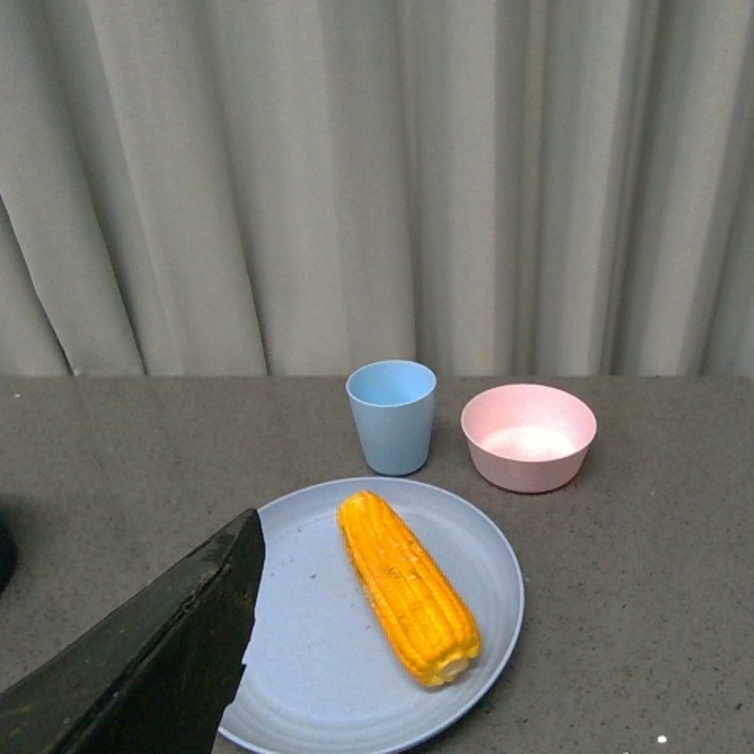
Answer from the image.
Does reaching the corn mean moving the hand left or right? Use a full sentence. Relative to my fingers, the corn is on my left.
Along the hand's up/down axis, how far is the corn from the gripper's pointing line? (in millimetres) Use a full sentence. According to the wrist camera, the corn sits relative to the claw's center line at 233 millimeters down.
Estimate how much forward motion is left before the fingertips draw even with the corn. (in millimetres) Use a full sentence. For the fingertips to be even with the corn, the arm must advance 169 millimeters.
